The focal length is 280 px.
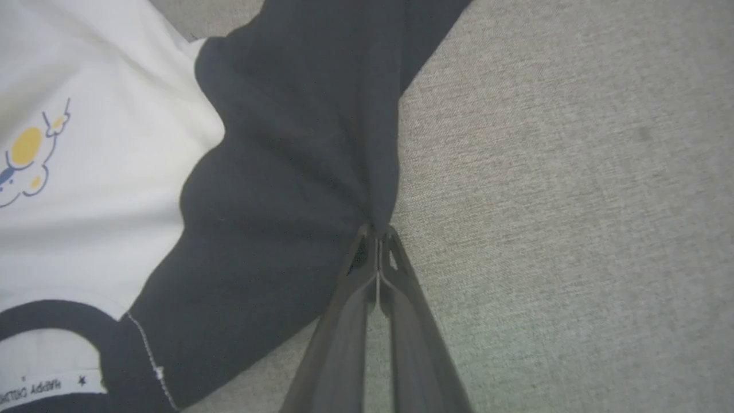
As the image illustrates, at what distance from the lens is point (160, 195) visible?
0.130 meters

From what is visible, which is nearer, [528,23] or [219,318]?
[219,318]

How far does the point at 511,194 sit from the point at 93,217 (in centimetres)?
19.3

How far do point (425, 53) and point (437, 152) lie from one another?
5.3 cm

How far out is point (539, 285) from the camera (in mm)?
118

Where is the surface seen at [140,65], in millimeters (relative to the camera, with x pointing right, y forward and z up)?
(-116, 141, 73)

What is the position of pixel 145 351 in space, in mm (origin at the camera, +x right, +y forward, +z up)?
(-96, 119, -63)

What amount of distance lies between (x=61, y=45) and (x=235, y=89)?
4.40 inches

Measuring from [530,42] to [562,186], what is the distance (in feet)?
0.245

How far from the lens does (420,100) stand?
14.0 centimetres

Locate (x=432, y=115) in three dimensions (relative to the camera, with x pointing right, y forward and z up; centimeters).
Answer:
(3.2, 13.8, 4.4)

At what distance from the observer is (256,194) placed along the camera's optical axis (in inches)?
4.90

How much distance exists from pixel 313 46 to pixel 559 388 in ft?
0.608

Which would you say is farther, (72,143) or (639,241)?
(72,143)

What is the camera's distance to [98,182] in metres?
0.132

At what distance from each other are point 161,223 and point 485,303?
0.150 meters

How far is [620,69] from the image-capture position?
13.2cm

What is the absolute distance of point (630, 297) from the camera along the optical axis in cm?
11.4

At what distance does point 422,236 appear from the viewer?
0.417 ft

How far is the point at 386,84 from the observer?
0.130 m
